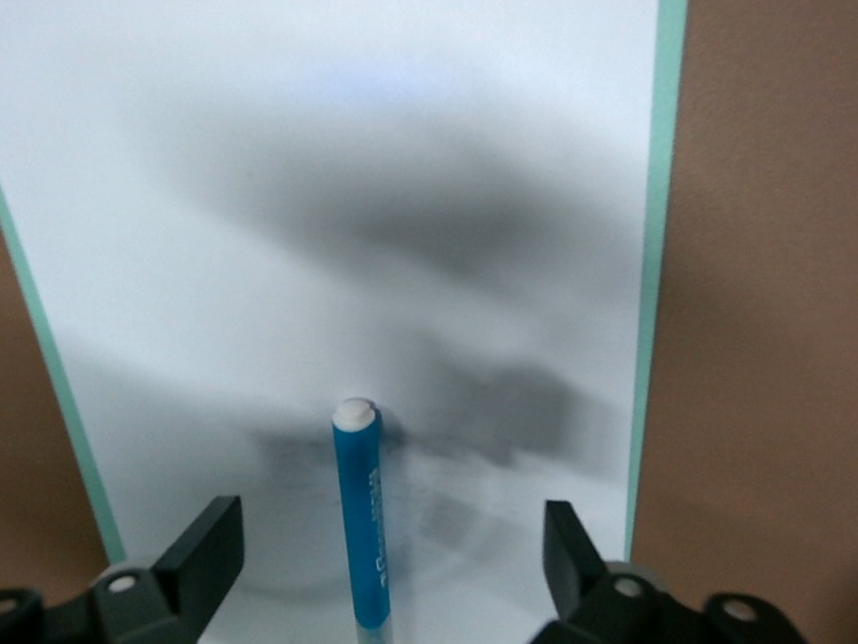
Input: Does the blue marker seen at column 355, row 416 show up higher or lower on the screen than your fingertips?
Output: Higher.
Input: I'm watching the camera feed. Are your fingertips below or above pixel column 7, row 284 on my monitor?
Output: Below.
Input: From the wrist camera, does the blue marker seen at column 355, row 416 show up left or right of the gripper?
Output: Left.
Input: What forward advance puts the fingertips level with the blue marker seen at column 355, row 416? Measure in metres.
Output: Approximately 0.024 m.
